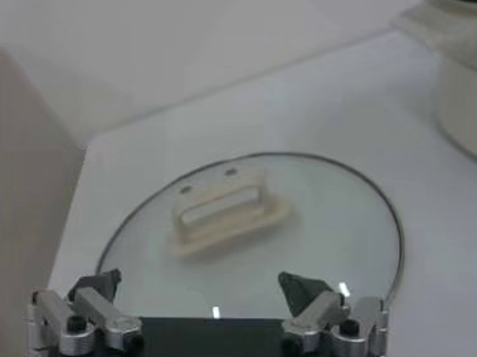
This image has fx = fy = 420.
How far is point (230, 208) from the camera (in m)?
0.368
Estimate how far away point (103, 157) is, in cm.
62.8
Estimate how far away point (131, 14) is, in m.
0.614
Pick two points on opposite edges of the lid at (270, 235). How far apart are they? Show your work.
True span ≈ 28.0 cm
Edges: (115, 235), (402, 235)
Span in the image = 402 - 115 = 287 px
